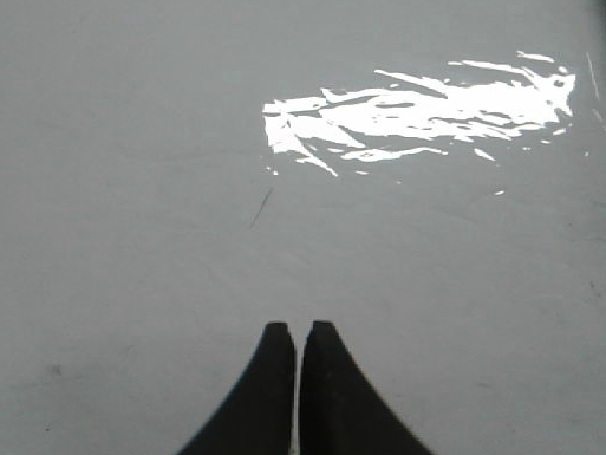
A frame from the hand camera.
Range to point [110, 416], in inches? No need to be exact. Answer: about 7 inches
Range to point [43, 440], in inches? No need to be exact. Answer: about 7 inches
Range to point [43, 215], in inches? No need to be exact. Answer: about 8 inches
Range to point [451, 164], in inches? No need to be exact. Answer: about 9 inches
